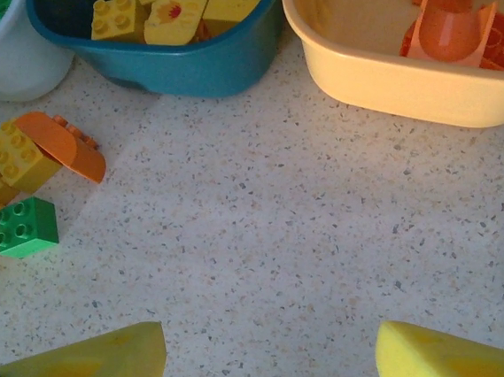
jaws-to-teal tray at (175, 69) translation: left 5.4 cm, up 5.7 cm, forward 14.8 cm
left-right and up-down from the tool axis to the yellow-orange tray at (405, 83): right 6.9 cm, up 5.3 cm
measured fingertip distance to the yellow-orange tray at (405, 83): 14.6 cm
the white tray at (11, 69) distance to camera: 23.8 cm
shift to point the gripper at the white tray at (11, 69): left 17.8 cm, up 5.5 cm
